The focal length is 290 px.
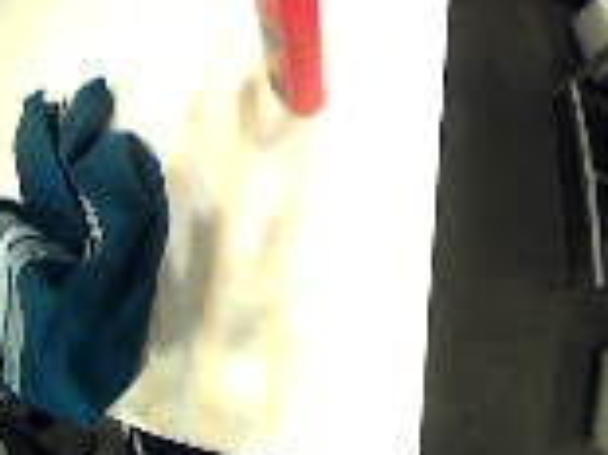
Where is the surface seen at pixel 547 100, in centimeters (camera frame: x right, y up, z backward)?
(103.5, 58.3, -92.8)

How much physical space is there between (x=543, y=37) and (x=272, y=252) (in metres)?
1.717

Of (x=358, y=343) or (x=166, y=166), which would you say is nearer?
(x=358, y=343)

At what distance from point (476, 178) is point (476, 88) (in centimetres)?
40.7

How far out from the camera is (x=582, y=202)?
83.9 cm

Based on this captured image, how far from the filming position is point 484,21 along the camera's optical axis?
3.368 ft

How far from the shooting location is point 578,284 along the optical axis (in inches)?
31.12

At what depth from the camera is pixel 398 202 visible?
0.944ft

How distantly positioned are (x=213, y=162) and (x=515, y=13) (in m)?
1.699

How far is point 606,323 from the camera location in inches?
29.78

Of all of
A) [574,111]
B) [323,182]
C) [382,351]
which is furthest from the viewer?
[574,111]

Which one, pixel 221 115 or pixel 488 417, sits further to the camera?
pixel 488 417

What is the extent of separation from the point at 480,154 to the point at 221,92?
3.105ft

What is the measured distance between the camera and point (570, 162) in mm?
872

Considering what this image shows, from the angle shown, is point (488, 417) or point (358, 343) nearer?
point (358, 343)

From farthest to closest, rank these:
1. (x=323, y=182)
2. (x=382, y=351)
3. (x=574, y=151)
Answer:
(x=574, y=151), (x=323, y=182), (x=382, y=351)

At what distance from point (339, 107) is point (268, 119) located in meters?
0.077

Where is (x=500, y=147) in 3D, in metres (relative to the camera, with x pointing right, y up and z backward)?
(0.720, 0.309, -0.918)

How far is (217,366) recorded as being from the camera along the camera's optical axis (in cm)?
27.9

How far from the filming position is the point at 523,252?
85.0 cm

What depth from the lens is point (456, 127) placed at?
3.109ft

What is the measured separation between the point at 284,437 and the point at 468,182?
95.0cm

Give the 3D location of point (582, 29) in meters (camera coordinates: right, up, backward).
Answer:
(1.352, 1.082, -0.856)
